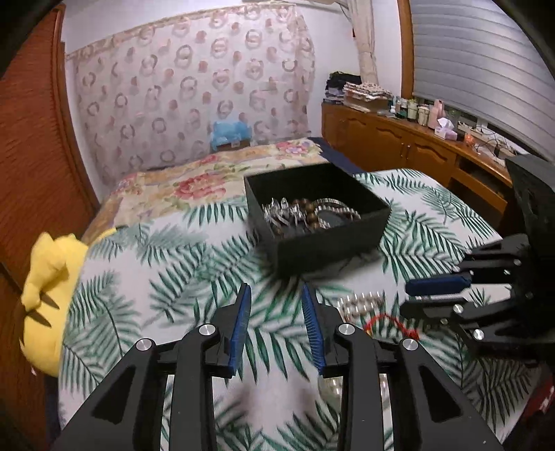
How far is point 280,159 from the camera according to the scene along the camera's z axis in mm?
1193

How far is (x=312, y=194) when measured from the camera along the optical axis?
0.970 ft

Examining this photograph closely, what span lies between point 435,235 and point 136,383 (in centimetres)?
33.9

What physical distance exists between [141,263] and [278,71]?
2062 mm

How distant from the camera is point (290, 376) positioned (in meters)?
0.14

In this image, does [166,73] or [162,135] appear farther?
[162,135]

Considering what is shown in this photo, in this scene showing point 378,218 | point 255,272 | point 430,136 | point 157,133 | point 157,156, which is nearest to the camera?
point 378,218

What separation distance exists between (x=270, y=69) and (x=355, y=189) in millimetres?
1964

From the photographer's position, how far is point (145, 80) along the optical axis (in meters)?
1.20

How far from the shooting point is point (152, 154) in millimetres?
1652

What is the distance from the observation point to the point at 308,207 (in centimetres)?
25.7

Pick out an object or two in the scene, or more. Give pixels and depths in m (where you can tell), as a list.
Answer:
- flowered bedspread (194, 187): 0.993 m
- yellow plush toy (49, 298)
- square black jewelry box (333, 239): 0.191 m
- ring-patterned curtain (191, 90)

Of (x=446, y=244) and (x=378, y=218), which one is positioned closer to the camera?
(x=378, y=218)

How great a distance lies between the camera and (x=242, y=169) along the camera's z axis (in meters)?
1.12

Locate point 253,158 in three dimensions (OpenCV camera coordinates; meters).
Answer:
(-0.144, -0.470, 1.220)

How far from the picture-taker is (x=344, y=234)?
0.626ft

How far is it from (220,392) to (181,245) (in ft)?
0.60

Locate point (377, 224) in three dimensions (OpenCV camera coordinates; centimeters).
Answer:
(10.3, -1.2, 20.1)
